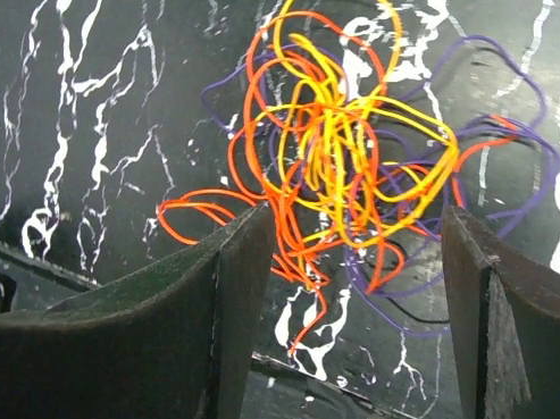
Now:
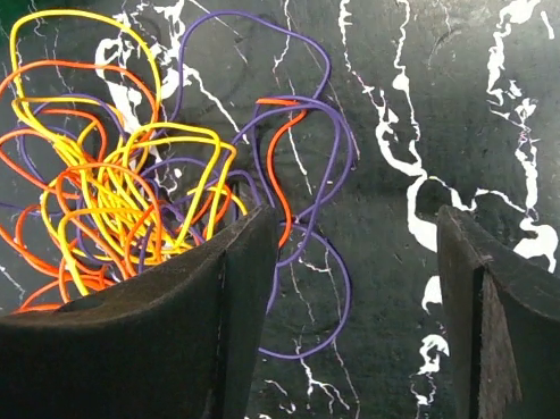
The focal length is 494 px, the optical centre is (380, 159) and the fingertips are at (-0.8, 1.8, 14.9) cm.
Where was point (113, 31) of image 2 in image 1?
[373, 14]
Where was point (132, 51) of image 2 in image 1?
[381, 35]
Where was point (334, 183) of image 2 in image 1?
[505, 205]
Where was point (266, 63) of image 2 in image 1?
[491, 89]
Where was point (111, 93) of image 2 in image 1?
[344, 59]
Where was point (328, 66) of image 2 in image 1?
[542, 112]
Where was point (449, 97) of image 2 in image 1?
out of view
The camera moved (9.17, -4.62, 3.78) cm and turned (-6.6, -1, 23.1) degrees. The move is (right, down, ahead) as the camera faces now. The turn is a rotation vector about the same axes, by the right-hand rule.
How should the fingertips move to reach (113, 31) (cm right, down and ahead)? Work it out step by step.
Same point in image 1: (373, 14)
Lens distortion: small
Without the rotation = (373, 14) rotated by (6.6, 1, -23.1) degrees = (311, -35)
Disparity in x = 311 - 113 = 198 px
Pixels from centre = 311 - 380 = -69 px
Depth = (focal length * move right - pixels from centre * move ahead) / disparity = (494 * 9.17 - (-69) * 3.78) / 198 = (4529.98 - (-260.82)) / 198 = 4790.8 / 198 = 24.2 cm
Right of the camera: about -13.2 cm
Down from the camera: about -6.4 cm
From the fingertips = (right, down, depth) - fingertips = (-13.2, -6.4, 24.2) - (-0.8, 1.8, 14.9) = (-12.4, -8.2, 9.3) cm
Between the fingers? no
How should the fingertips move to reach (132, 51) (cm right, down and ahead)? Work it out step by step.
Same point in image 1: (381, 35)
Lens distortion: small
Without the rotation = (381, 35) rotated by (6.6, 1, -23.1) degrees = (328, -18)
Disparity in x = 328 - 132 = 196 px
Pixels from centre = 328 - 380 = -52 px
Depth = (focal length * move right - pixels from centre * move ahead) / disparity = (494 * 9.17 - (-52) * 3.78) / 196 = (4529.98 - (-196.56)) / 196 = 4726.54 / 196 = 24.1 cm
Right of the camera = (x - centre x) * depth / focal length = (132 - 380) * 24.1 / 494 = -12.1 cm
Down from the camera = (y - centre y) * depth / focal length = (51 - 159) * 24.1 / 494 = -5.3 cm
From the fingertips = (right, down, depth) - fingertips = (-12.1, -5.3, 24.1) - (-0.8, 1.8, 14.9) = (-11.3, -7.1, 9.2) cm
Between the fingers? no
